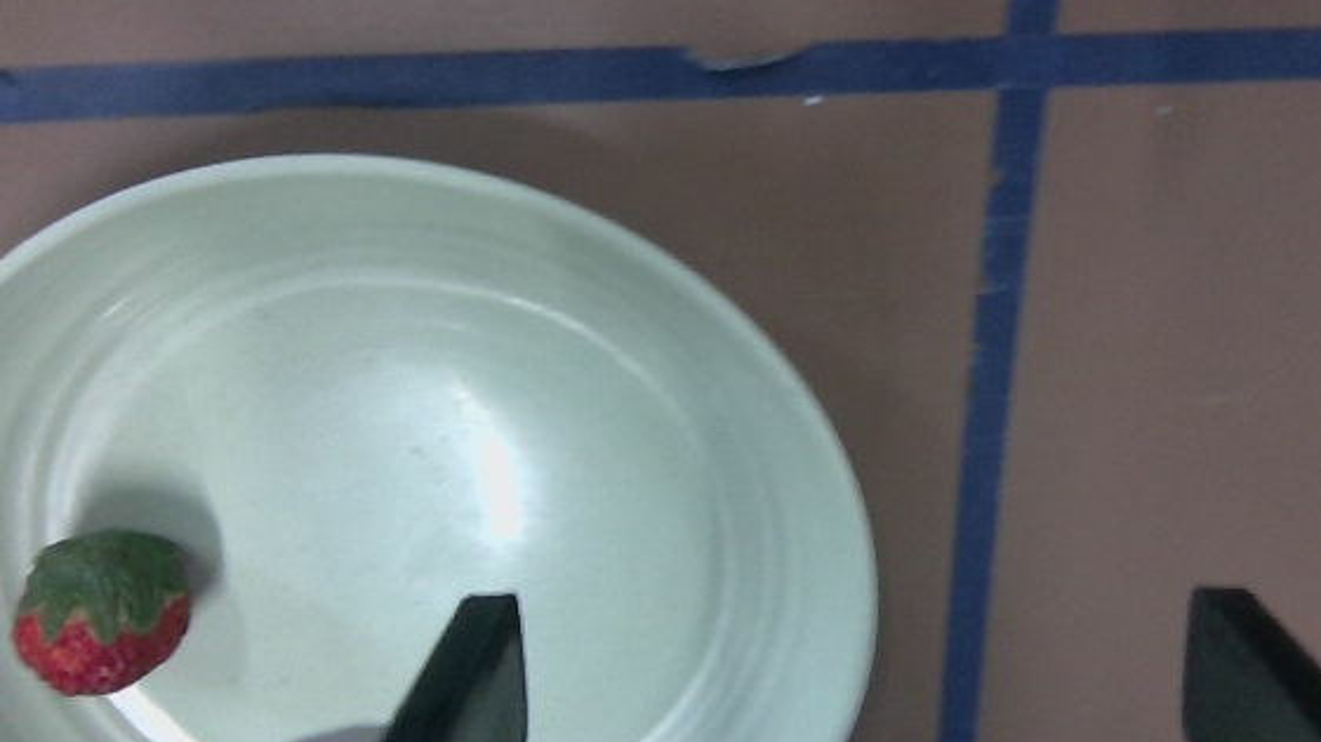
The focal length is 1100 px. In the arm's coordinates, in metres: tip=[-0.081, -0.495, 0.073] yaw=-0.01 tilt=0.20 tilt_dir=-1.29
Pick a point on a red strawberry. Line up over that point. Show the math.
Red strawberry: pixel (102, 615)
Spot straight below the gripper: (820, 431)
Error right in the picture ≈ -0.139 m
Error up in the picture ≈ -0.029 m
Picture right, in the arm's axes = (cos(yaw), sin(yaw)) = (cos(-0.01), sin(-0.01)) = (1.000, -0.010)
Picture up, in the arm's axes = (-sin(yaw), cos(yaw)) = (0.010, 1.000)
Move = error right · picture right + error up · picture up = -0.139 · (1.000, -0.010) + (-0.029) · (0.010, 1.000) = (-0.139, -0.028) m
New position = tip + move = (-0.081, -0.495) + (-0.139, -0.028) = (-0.220, -0.523) m
Length of the move = √((-0.139)² + (-0.028)²) = 0.142 m
Lined up already (within 0.02 m)? 0.142 ≥ 0.02, so no
